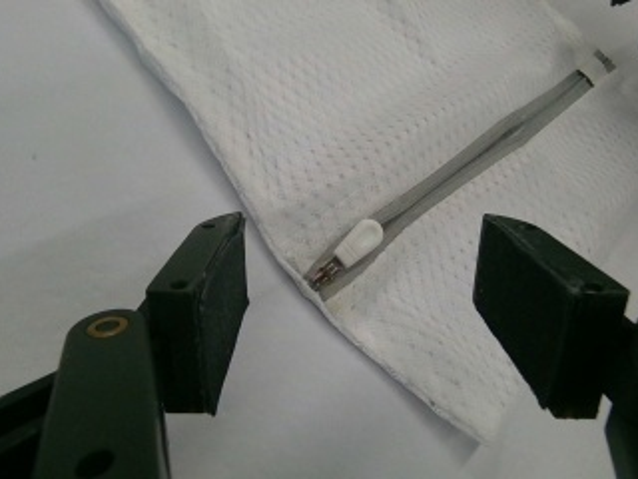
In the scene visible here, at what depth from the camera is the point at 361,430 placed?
0.14 metres

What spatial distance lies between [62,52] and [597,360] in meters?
0.19

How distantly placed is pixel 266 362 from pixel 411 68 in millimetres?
167

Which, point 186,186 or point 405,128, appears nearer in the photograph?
point 186,186

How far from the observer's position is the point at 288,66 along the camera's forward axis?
19.1 centimetres

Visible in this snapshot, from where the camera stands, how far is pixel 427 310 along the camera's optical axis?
0.555 ft

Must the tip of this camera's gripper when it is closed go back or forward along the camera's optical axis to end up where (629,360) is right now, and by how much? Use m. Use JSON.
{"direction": "back", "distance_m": 0.044}

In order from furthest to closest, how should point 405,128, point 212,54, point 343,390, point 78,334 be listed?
point 405,128
point 212,54
point 343,390
point 78,334

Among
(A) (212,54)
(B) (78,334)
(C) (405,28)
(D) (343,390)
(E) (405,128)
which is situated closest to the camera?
(B) (78,334)

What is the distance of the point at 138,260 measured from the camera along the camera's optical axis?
0.454 feet

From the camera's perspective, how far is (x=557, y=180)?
232 millimetres

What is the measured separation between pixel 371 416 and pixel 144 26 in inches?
6.61

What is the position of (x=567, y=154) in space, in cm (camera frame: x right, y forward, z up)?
(14.1, 24.5, 4.8)

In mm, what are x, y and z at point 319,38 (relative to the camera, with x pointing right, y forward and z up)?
(0, 206, 96)

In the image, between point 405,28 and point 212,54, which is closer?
point 212,54

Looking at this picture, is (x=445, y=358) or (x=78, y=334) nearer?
(x=78, y=334)

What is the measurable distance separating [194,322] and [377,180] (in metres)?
0.12

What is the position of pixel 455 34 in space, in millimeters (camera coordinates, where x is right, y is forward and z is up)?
(79, 250, 119)

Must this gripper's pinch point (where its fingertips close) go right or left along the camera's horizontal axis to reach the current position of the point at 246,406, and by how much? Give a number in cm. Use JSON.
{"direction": "left", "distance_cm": 3.2}

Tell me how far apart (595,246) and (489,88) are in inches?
3.96

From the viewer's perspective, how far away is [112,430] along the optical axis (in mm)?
50

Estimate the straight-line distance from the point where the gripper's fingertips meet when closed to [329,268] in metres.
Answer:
0.04

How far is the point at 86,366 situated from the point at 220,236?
1.50 inches

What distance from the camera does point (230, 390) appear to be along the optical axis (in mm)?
133

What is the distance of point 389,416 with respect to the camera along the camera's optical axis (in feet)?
0.48

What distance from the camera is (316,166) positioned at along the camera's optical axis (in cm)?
17.4

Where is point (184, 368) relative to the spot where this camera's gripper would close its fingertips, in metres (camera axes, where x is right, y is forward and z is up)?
(-0.033, -0.037, -0.020)
